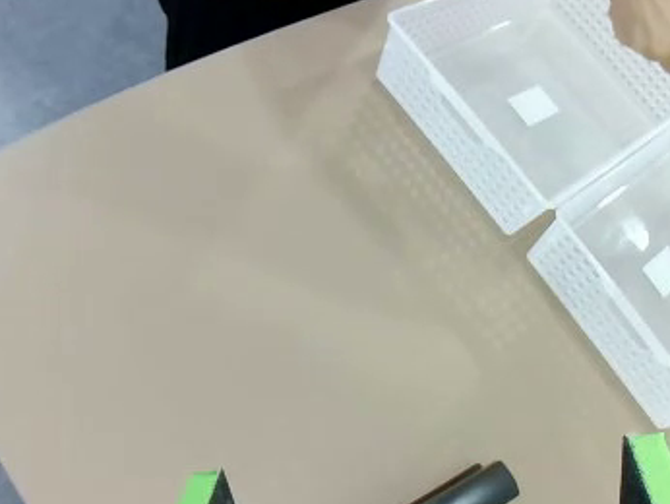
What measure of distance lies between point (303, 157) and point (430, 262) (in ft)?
0.443

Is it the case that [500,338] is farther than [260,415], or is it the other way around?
[500,338]

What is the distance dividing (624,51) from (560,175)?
0.186 meters

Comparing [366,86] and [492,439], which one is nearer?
[492,439]

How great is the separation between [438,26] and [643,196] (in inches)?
10.51

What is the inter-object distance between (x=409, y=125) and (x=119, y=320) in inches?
12.04

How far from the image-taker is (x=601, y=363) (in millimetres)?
564

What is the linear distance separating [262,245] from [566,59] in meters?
0.413

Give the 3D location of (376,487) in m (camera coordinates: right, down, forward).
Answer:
(0.028, 0.164, 0.472)

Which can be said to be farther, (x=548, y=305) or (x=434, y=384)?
(x=548, y=305)

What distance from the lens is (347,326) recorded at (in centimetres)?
52.0

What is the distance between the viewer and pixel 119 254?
1.632 ft

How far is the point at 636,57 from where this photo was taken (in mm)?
690

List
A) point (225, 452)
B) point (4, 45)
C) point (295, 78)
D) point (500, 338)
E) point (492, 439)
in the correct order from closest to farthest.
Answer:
point (225, 452), point (492, 439), point (500, 338), point (295, 78), point (4, 45)

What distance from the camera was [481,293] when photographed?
0.562 m

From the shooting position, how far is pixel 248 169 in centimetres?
55.5

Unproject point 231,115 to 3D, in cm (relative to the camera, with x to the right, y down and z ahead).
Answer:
(-8.7, -11.4, 57.4)

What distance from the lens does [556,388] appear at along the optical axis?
1.779ft

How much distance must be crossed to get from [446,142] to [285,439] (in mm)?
286

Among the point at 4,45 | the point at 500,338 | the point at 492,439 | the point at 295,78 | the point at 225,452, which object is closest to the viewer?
the point at 225,452

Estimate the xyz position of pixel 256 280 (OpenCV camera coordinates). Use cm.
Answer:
(-5.8, 2.1, 51.7)

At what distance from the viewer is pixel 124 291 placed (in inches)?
19.18

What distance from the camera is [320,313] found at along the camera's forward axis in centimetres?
51.9
